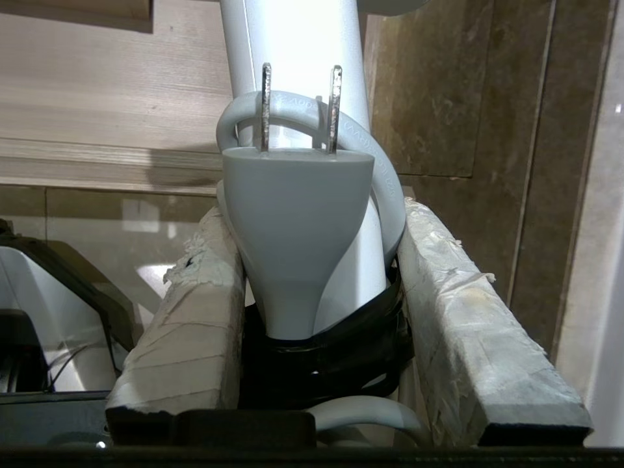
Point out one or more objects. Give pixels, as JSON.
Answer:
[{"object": "grey plug", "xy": [296, 227]}]

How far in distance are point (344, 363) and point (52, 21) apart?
564 mm

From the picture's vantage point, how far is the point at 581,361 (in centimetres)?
38.1

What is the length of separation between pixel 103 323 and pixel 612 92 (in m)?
0.681

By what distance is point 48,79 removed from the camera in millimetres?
491

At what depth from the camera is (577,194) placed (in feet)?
1.184

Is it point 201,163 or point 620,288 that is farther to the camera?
point 201,163

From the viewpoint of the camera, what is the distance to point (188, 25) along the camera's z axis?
52.5cm

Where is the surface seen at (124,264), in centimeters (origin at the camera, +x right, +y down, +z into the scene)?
(-37.7, 6.0, 82.4)

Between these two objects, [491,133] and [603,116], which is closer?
[603,116]

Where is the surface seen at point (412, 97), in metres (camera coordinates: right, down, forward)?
(0.134, -0.185, 0.580)

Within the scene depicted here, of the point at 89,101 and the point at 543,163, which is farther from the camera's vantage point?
the point at 89,101

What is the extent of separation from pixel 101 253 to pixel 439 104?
0.666 m

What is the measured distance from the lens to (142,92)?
0.523m

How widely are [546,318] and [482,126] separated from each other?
20.4 centimetres

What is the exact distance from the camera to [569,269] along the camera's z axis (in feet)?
1.220

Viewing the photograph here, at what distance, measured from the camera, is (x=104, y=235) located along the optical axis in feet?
2.621

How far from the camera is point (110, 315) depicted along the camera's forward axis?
0.664 metres
